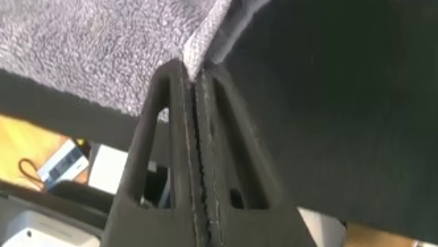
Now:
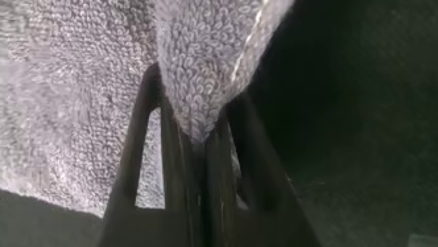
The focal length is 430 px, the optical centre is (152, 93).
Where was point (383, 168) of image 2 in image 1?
out of view
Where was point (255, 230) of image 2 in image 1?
on the gripper
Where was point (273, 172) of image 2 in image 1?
on the gripper
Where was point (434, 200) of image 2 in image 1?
out of view
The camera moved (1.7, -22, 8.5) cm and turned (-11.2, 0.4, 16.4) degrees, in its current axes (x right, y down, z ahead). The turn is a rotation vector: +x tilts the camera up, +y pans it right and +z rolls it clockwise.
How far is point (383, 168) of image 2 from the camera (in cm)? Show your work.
Match in image 1: out of view, so can't triangulate
Depth by eye ≈ 13.6 cm
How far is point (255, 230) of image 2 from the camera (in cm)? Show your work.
Match in image 1: it moves with the camera, so can't triangulate
Depth by eye ≈ 8.2 cm
